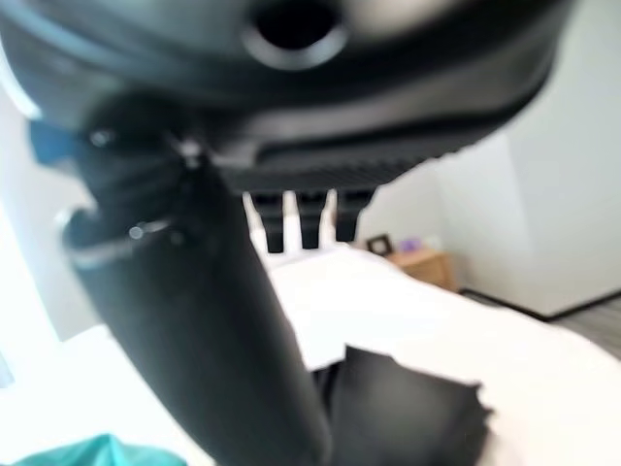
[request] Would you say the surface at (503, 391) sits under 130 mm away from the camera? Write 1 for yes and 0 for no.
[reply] 0
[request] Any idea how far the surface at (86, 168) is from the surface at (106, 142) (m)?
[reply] 0.006 m
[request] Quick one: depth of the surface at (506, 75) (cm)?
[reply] 4.6 cm
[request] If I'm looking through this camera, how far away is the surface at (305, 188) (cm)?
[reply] 8.5 cm
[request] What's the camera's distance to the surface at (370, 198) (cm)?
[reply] 12.7 cm
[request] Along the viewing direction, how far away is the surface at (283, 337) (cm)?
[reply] 7.1 cm
